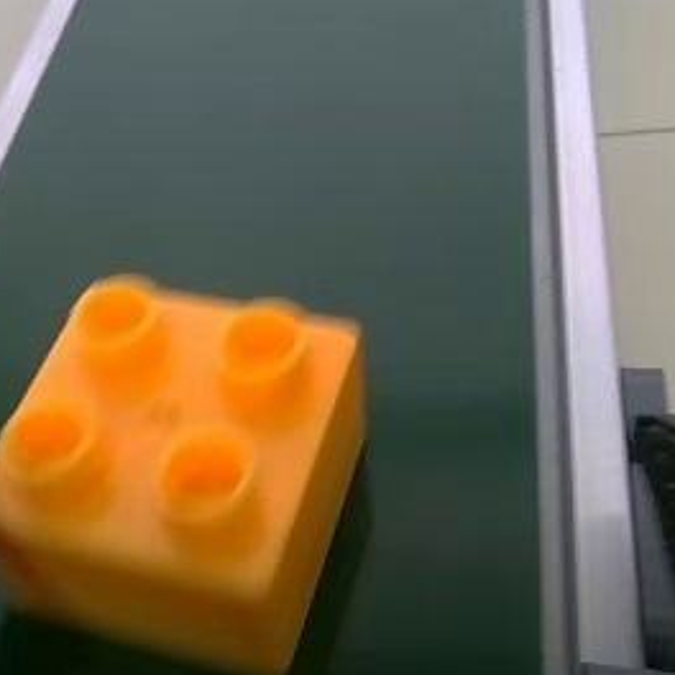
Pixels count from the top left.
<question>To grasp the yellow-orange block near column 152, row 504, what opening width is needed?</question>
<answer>3.3 cm</answer>
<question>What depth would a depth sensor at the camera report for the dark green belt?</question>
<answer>15.2 cm</answer>
